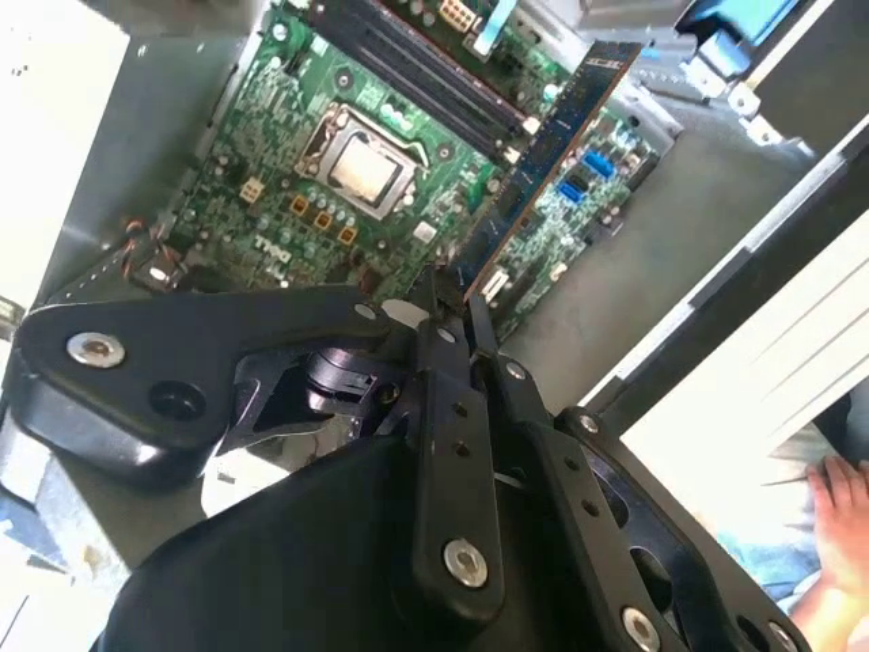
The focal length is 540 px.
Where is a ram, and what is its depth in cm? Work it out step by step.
Position in the image: (557, 150)
Edges: (463, 273), (620, 42)
Span in pixels = sqrt((620 - 463)**2 + (273 - 42)**2) = 279 px
Actual span ~ 7.6 cm
Depth = focal length * actual span / span in pixels = 540 * 7.6 / 279 = 14.7 cm
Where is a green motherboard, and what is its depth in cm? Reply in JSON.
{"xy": [258, 204], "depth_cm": 35.8}
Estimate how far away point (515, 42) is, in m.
0.32
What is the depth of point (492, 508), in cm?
7.3
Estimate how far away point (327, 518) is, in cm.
6.8
